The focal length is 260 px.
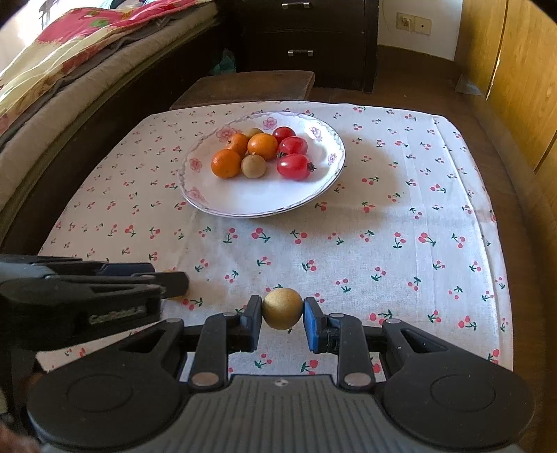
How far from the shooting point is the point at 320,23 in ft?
2.102

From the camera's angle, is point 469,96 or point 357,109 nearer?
point 357,109

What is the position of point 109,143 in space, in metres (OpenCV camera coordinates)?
(-0.347, -0.205, 0.417)

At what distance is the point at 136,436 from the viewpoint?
0.034 m

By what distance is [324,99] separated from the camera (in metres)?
0.832

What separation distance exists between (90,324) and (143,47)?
2.105 feet

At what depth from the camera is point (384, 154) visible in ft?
0.965

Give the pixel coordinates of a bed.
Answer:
(52, 70)

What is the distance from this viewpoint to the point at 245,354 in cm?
19.2

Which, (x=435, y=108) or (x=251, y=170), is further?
(x=435, y=108)

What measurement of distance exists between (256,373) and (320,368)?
0.048m

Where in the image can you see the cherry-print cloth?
[400, 216]

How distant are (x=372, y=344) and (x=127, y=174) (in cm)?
39.0

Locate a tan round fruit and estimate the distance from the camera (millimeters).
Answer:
(282, 308), 136 millimeters

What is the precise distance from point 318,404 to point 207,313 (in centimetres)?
18.0

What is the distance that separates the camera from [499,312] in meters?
0.169

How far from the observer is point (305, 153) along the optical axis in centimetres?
28.4

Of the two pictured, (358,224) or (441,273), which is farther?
(358,224)

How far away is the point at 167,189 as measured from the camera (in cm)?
30.3

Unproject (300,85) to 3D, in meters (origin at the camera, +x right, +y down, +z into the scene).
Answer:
(0.038, -0.300, 0.426)
